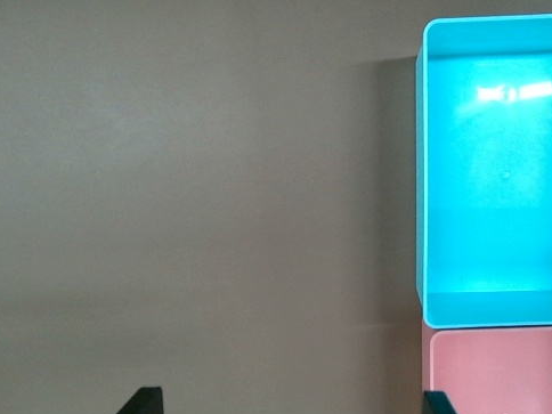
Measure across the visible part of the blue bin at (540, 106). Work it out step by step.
True span ≈ 32.3 cm
Edges: (543, 15), (545, 325)
Span in the image = √((545 - 543)² + (325 - 15)²) = 310 px
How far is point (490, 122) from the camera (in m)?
0.544
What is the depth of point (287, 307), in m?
0.585
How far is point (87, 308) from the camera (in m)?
0.593
